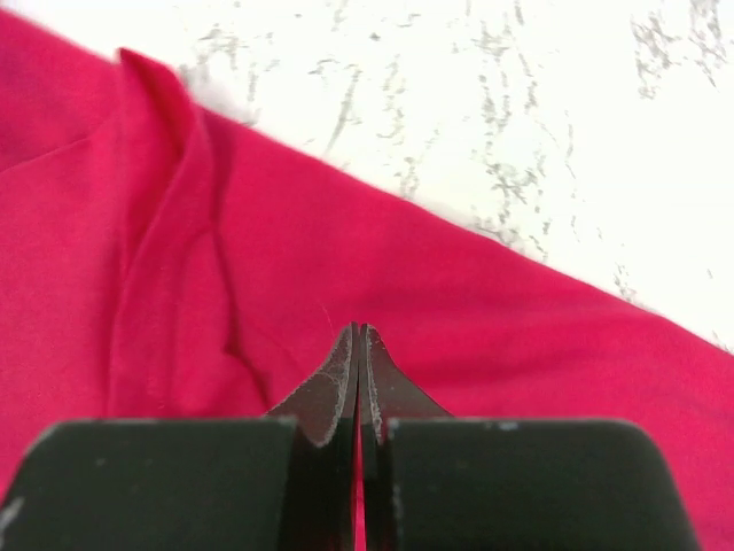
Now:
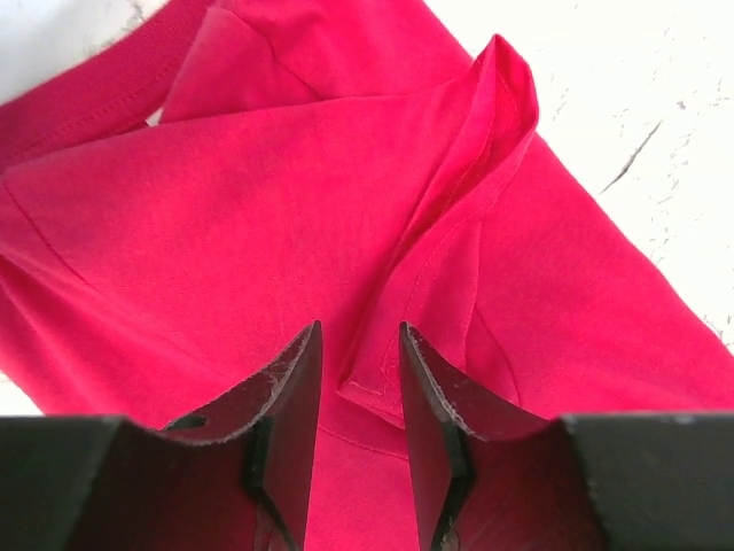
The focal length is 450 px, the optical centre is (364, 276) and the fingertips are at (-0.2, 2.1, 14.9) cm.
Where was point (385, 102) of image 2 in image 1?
[61, 155]
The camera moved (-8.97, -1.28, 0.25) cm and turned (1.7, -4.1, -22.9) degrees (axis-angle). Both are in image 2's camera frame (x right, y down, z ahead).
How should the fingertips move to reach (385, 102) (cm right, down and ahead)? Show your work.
Match in image 1: (61, 155)
Lens distortion: small
With the camera's turn undone = (61, 155) rotated by (-1.7, 4.1, 22.9) degrees = (171, 77)
Parallax in x = 171 - 385 = -214 px
Pixels from centre = 171 - 364 = -193 px
Depth = (focal length × move right - pixels from centre × move ahead) / parallax = (450 × (-8.97) - (-193) × 0.25) / (-214) = (-4036.5 - (-48.25)) / (-214) = -3988.25 / (-214) = 18.6 cm
Right of the camera = (x - centre x) × depth / focal length = (385 - 364) × 18.6 / 450 = 0.9 cm
Down from the camera = (y - centre y) × depth / focal length = (102 - 276) × 18.6 / 450 = -7.2 cm
Offset = (right, down, depth) - fingertips = (0.9, -7.2, 18.6) - (-0.2, 2.1, 14.9) = (1.1, -9.3, 3.7) cm
Between the fingers? no
